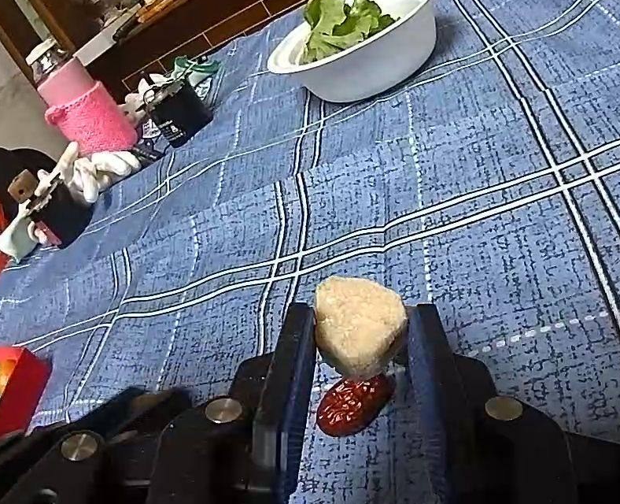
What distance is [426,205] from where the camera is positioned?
234 millimetres

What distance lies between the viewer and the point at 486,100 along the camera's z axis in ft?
0.88

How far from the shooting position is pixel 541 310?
162mm

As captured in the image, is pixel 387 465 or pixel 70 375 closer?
pixel 387 465

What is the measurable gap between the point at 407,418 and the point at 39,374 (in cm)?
28.4

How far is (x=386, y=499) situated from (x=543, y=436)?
96 mm

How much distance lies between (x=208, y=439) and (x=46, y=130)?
2.02 metres

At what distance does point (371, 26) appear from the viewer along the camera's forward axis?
0.32 metres

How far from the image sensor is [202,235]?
1.077 ft

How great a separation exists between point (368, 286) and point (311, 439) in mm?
83

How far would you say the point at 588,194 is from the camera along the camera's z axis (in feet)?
0.60

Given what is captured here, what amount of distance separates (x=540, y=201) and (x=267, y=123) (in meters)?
0.27

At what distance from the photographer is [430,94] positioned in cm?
30.4

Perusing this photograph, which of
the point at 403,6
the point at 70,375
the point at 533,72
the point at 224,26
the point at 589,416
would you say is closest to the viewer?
the point at 589,416

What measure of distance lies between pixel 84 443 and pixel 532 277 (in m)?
0.16

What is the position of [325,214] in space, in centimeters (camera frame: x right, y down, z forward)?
(0.9, -2.1, 27.5)

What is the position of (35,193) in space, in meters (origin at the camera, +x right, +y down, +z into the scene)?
(-0.303, -0.055, 0.470)

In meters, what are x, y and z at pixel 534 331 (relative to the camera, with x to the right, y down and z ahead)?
(0.079, 0.030, 0.158)

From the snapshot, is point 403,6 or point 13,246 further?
point 13,246

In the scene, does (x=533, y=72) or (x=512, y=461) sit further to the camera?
(x=533, y=72)

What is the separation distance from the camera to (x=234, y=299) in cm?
26.2

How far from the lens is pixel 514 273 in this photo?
0.592 feet

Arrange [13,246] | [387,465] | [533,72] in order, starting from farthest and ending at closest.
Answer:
[13,246] → [533,72] → [387,465]
